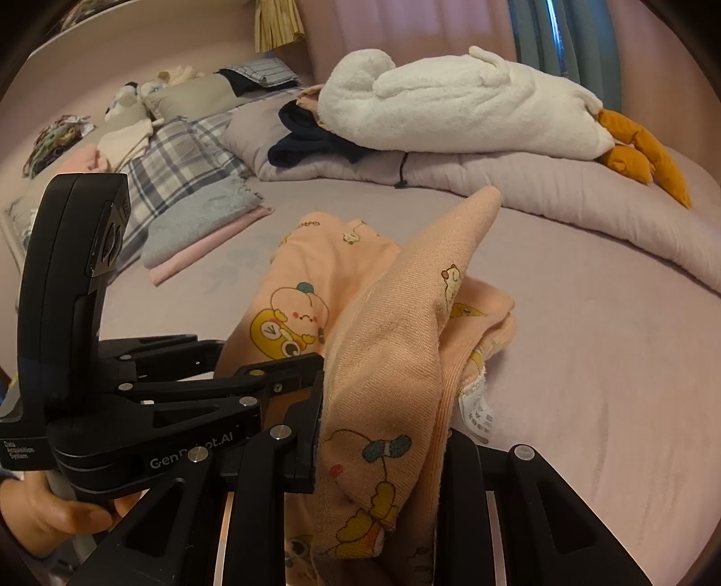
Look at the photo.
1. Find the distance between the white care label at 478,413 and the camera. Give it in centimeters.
10.6 centimeters
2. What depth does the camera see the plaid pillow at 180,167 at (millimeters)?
538 millimeters
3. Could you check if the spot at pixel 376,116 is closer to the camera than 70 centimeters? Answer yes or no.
Yes
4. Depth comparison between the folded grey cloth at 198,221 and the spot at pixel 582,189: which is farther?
The folded grey cloth at 198,221
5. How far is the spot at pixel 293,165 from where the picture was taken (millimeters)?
559 millimeters
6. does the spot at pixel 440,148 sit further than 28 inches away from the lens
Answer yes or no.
No
